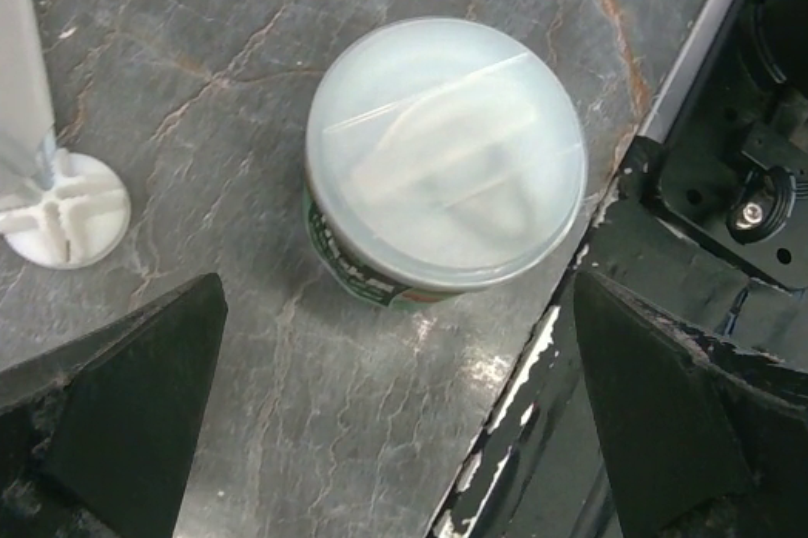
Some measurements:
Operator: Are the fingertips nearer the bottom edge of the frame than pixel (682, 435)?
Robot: No.
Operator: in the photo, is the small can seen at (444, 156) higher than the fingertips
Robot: Yes.
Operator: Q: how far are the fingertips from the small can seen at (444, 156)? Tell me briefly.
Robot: About 1.4 inches straight-line.
